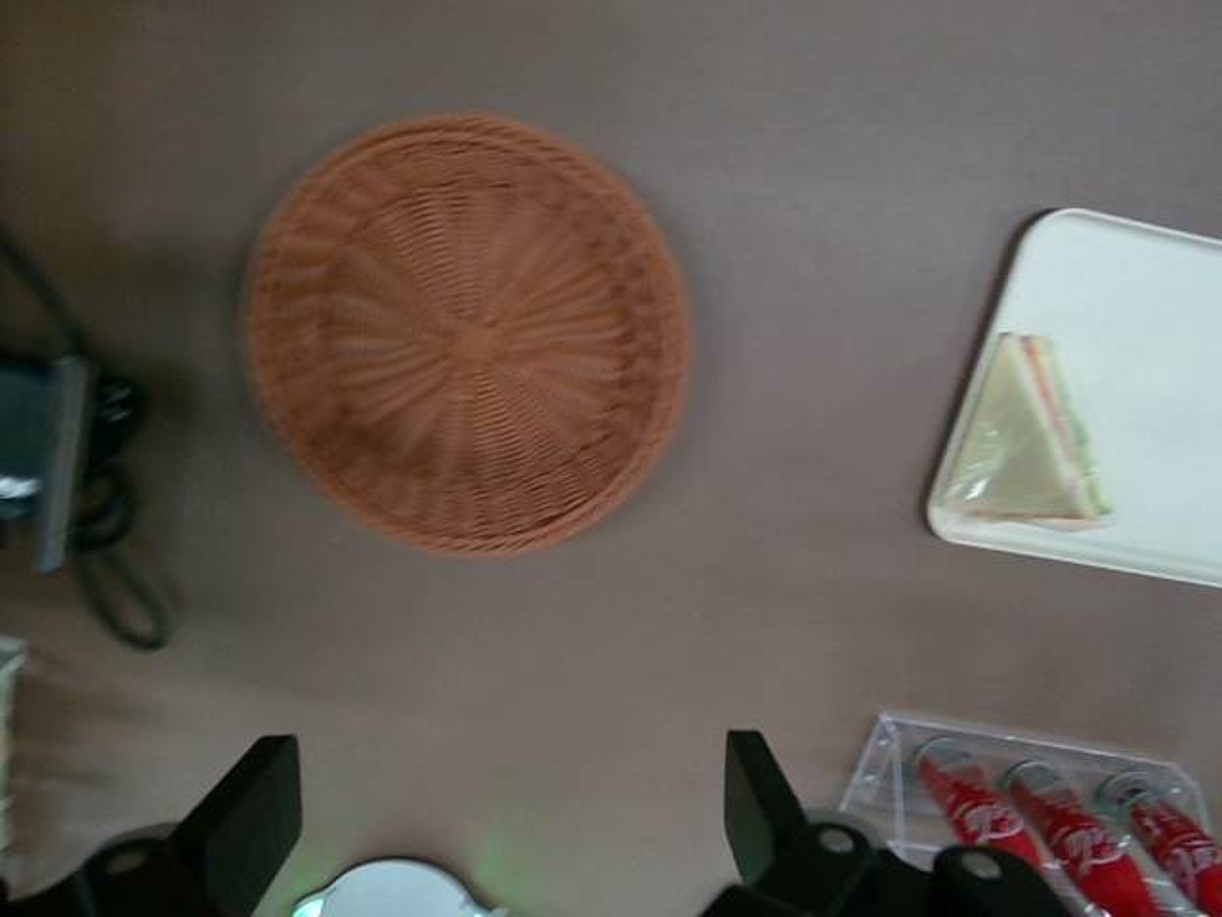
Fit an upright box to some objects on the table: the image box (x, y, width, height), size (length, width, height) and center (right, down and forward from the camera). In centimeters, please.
1. round wicker basket: [246, 117, 443, 437], [28.3, 28.1, 5.6], [-9.5, -8.0, 51.8] cm

